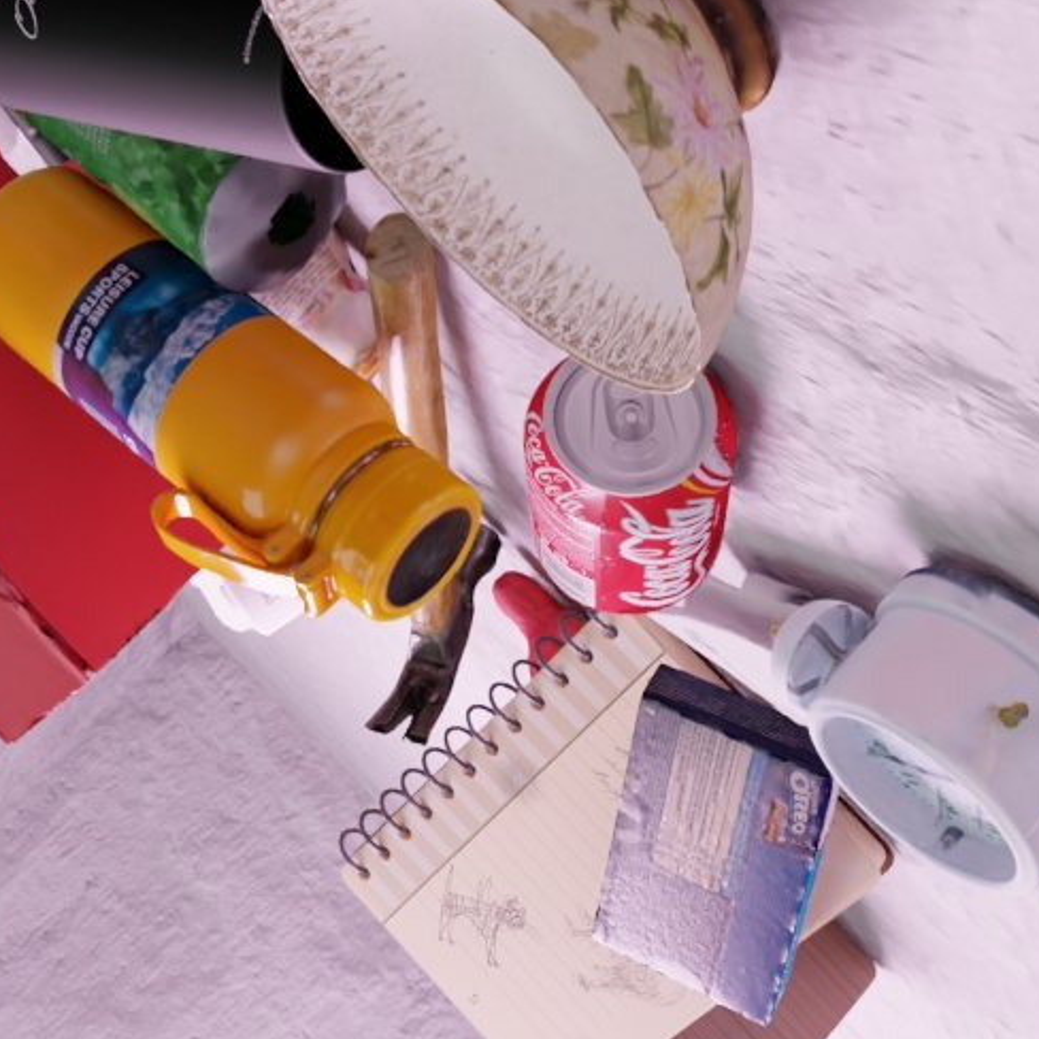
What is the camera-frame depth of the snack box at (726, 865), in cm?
79.6
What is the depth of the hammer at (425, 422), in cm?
83.9
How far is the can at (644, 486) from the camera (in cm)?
62.0
